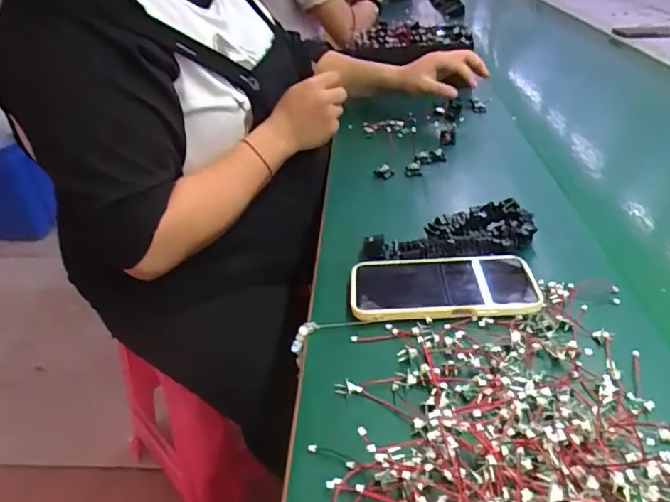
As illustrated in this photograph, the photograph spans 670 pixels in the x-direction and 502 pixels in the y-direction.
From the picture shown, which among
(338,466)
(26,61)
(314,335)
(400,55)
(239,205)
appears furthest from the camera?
(400,55)

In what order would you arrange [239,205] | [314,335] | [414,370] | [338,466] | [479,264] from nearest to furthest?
[338,466] < [414,370] < [314,335] < [479,264] < [239,205]

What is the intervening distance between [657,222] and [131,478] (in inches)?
51.07

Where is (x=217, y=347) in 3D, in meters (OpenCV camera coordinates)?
(-0.163, 0.134, 0.727)

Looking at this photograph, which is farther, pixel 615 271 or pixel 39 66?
pixel 615 271

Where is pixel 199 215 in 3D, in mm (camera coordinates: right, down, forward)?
(-176, -47, 677)

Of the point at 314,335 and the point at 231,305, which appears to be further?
the point at 231,305

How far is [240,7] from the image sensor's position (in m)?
0.73

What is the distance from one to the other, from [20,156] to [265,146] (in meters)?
0.30

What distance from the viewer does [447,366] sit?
41.3 centimetres

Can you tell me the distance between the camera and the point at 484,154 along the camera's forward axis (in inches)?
37.16

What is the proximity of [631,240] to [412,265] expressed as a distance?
86.8 centimetres

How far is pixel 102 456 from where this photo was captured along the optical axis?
121.3cm

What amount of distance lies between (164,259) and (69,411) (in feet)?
3.16

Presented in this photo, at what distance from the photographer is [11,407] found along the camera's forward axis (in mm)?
1378

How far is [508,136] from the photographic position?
978mm

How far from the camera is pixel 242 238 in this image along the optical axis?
0.70 meters

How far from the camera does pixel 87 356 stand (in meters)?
1.71

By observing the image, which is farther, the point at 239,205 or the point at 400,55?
the point at 400,55

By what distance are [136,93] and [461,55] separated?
21.76 inches

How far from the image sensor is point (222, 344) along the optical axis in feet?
2.38

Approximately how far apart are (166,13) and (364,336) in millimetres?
448

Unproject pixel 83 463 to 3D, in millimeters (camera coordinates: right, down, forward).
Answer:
(-588, 496, 1220)
